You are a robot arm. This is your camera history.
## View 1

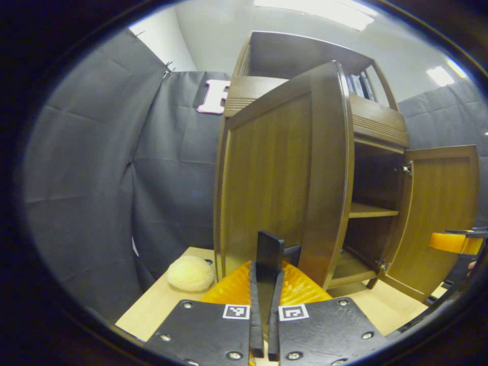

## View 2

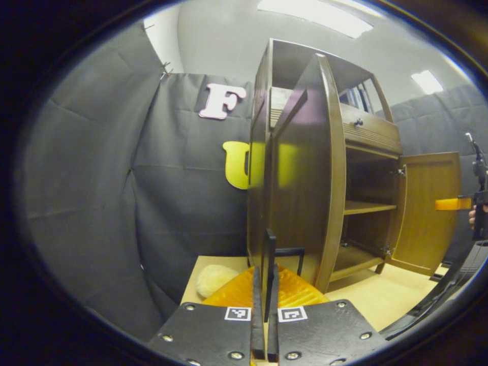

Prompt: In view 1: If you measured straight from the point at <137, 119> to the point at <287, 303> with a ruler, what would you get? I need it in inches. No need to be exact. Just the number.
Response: 44

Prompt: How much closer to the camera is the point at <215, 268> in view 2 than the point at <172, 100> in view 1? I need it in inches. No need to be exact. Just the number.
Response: 16

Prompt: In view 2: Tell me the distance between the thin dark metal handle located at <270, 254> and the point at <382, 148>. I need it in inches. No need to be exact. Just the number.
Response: 24

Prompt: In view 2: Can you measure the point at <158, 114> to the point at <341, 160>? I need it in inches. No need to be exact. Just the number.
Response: 42

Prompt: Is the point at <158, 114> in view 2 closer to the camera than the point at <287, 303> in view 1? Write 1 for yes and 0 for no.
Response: 0

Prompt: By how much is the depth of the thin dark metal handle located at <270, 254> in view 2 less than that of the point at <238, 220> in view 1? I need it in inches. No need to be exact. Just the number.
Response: 7

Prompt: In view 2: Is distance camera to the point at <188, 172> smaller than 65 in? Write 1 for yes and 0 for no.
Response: 1

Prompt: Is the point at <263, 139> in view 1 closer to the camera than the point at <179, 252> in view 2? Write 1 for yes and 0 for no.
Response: 1

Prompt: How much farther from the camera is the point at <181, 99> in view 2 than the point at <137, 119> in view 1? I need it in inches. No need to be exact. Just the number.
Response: 6

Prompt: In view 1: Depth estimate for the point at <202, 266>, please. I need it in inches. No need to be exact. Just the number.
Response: 20

